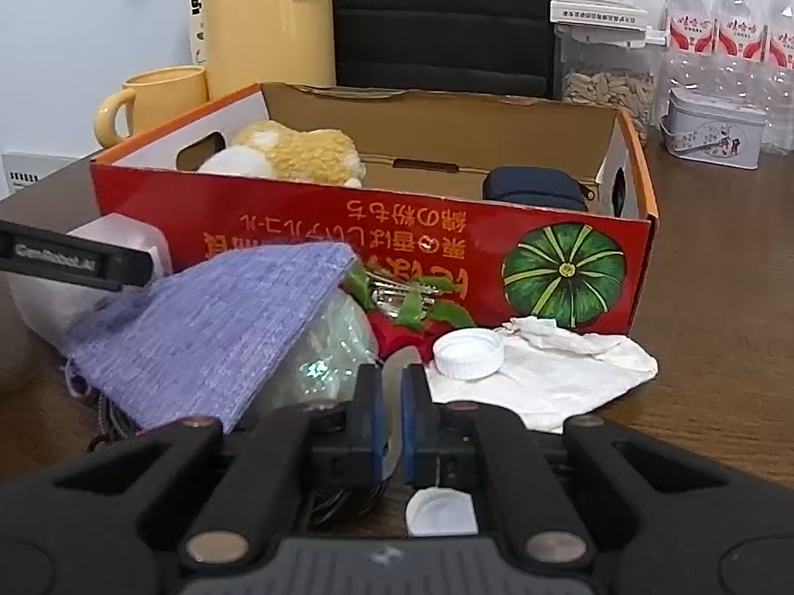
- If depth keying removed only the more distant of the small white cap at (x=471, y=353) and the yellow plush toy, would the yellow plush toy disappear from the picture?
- Yes
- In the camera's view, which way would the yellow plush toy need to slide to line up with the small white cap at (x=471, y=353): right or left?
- Right
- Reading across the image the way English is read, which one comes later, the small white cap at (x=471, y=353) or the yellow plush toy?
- The small white cap
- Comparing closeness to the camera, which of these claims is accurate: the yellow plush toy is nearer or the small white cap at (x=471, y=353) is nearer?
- The small white cap is nearer
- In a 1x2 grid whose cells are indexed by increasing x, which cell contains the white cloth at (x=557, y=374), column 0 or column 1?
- Column 1
